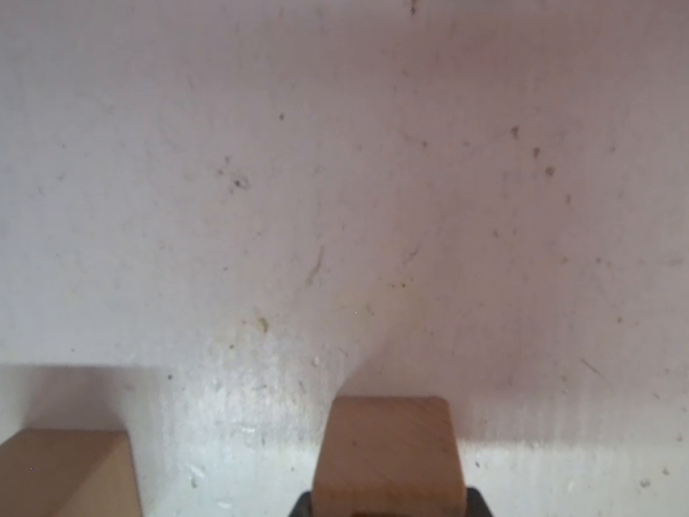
| the point at x=636, y=344 camera depth (cm) | 9.6 |
| est. distance the point at x=366, y=318 to the point at x=474, y=62 (cm) | 5.9 |
| estimated depth of the point at x=646, y=244 (cm) | 9.0 |
| the point at x=366, y=318 depth value (cm) | 10.4 |
| the point at x=398, y=222 camera distance (cm) | 9.7 |
| distance from camera to the point at x=143, y=219 (cm) | 10.5 |
| real distance the point at x=529, y=381 to the point at x=636, y=344 (cm) | 2.8 |
